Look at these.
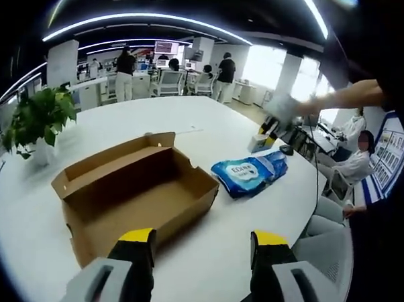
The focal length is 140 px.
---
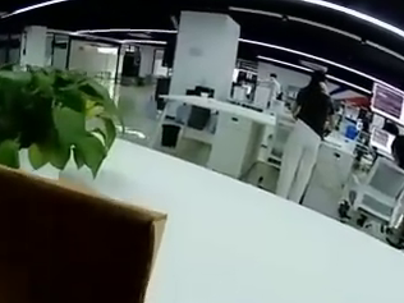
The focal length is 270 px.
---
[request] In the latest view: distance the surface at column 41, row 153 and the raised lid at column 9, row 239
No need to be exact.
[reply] Straight line: 37 cm.
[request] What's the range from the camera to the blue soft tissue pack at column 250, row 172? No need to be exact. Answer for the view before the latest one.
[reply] About 39 cm from the camera.
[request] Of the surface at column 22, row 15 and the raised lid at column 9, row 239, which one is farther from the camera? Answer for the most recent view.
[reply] The surface at column 22, row 15 is deeper.
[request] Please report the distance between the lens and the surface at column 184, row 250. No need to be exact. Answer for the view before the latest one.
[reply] Around 22 cm.
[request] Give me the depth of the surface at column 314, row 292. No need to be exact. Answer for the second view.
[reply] Roughly 43 cm from the viewpoint.
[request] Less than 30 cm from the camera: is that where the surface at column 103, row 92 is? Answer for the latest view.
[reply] No
